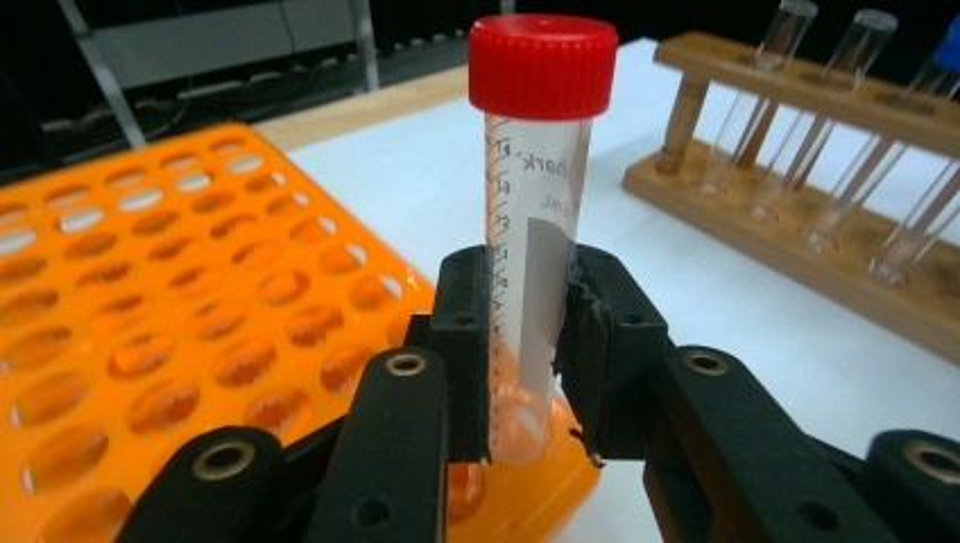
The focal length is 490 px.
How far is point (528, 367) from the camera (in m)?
0.09
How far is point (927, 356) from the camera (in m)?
0.21
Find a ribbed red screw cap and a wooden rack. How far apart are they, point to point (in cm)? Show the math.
Ribbed red screw cap: at (542, 55), depth ≈ 5.7 cm
Wooden rack: at (915, 308), depth ≈ 20.9 cm
Offset in the image plane ≈ 18.4 cm
Depth offset = 20.9 − 5.7 = 15.2 cm
Straight-line distance = √(offset in the image plane² + depth offset²) = √(18.4² + 15.2²) = 23.9 cm
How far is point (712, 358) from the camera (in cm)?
6.9
